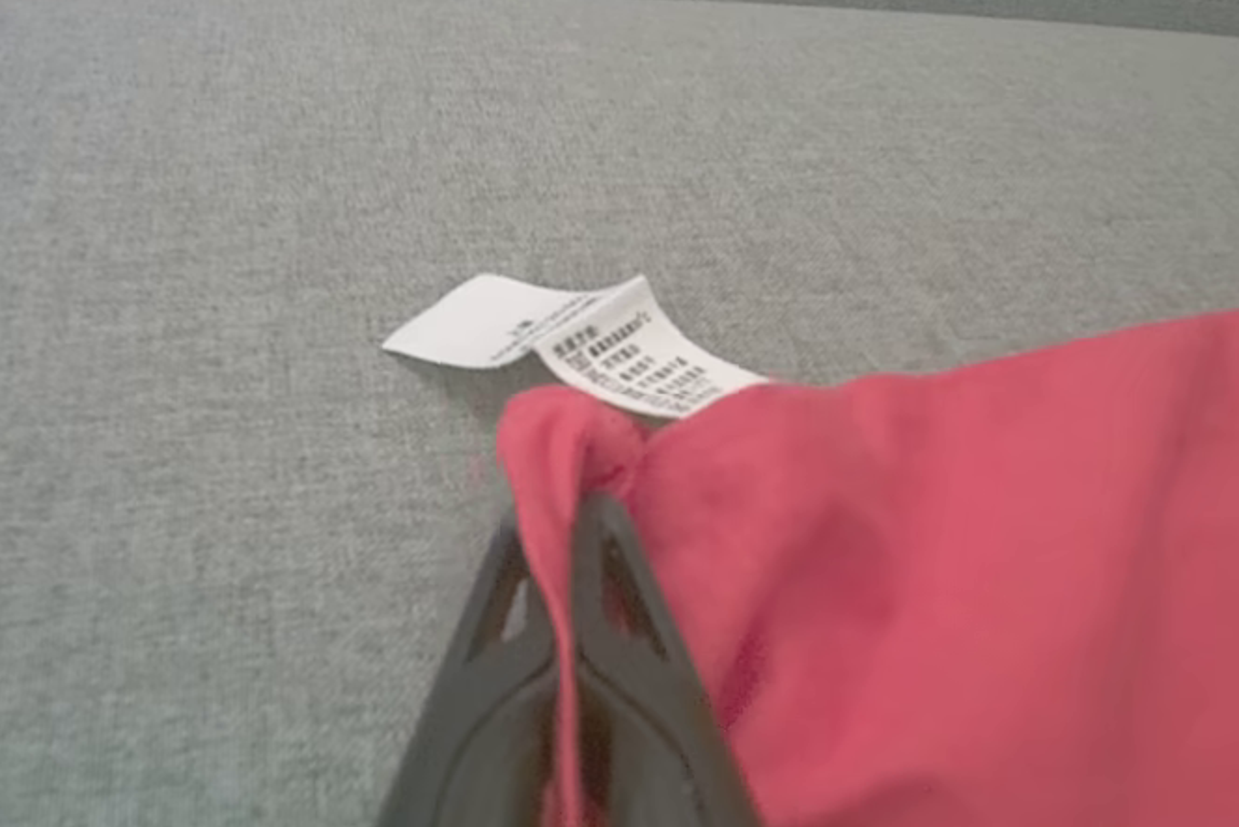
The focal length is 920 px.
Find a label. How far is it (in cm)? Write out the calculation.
Pixel: (605, 336)
Opposite edges: (444, 297), (751, 372)
Apparent span = sqrt((751 - 444)**2 + (372 - 297)**2) = 316 px
True span ~ 5.0 cm
Depth = focal length * true span / apparent span = 920 * 5.0 / 316 = 14.6 cm
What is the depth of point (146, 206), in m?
0.158
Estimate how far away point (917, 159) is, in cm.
20.0
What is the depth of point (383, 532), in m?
0.120
